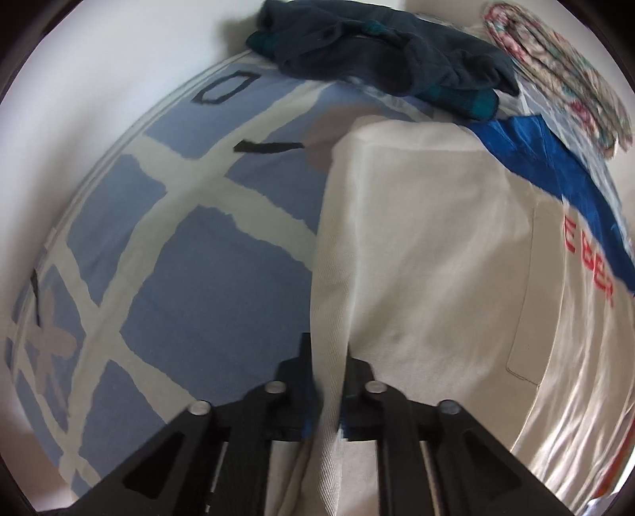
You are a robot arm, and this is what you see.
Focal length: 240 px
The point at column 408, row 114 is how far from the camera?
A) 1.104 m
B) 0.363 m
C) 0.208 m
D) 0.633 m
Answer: C
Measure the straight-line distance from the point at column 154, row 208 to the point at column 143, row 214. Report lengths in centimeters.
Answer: 1.1 cm
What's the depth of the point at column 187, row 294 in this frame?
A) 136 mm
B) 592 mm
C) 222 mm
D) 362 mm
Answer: A
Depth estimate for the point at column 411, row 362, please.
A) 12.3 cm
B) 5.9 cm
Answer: A
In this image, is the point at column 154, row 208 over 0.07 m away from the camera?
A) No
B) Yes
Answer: B
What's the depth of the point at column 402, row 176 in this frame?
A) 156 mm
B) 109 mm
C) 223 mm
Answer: A
